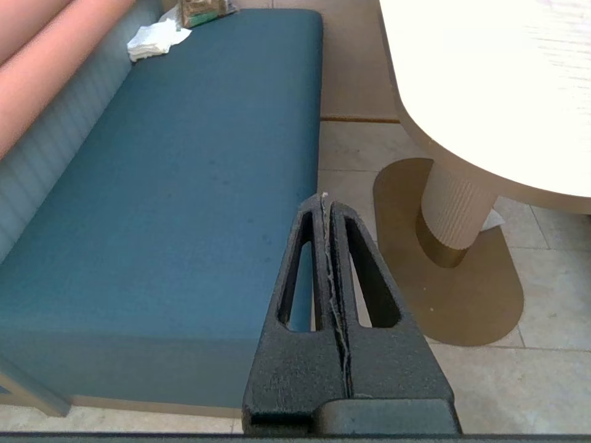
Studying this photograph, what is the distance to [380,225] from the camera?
1.351 meters

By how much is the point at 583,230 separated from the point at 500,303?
47.0 centimetres

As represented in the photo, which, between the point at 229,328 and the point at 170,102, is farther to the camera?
the point at 170,102

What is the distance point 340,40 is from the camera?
1.500 m

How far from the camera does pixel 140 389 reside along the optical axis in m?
0.760

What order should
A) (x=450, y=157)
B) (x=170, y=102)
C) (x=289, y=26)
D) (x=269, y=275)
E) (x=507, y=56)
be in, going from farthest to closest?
(x=289, y=26), (x=170, y=102), (x=269, y=275), (x=507, y=56), (x=450, y=157)

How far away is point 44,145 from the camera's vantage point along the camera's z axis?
76.0 centimetres

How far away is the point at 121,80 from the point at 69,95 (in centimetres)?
24.0

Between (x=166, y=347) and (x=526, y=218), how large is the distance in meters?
1.289

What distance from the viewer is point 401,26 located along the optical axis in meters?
0.551

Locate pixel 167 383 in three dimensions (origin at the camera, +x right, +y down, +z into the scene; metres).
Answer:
(-0.233, 0.294, 0.717)

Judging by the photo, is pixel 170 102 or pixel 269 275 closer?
pixel 269 275

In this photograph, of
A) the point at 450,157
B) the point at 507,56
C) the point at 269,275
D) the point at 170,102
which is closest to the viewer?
the point at 450,157

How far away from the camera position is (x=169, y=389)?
747 millimetres

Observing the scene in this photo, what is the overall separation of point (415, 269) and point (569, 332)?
446 millimetres

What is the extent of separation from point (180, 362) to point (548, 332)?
40.23 inches

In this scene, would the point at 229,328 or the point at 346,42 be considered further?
the point at 346,42

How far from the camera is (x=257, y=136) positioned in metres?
0.867

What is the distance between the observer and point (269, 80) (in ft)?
3.356

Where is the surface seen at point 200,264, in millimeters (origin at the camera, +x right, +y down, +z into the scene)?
(-153, 69, 643)

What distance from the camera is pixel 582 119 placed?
409mm

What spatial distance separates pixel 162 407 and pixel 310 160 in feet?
2.005

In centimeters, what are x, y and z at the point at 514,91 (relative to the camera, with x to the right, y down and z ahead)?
(24.0, -14.3, 44.2)
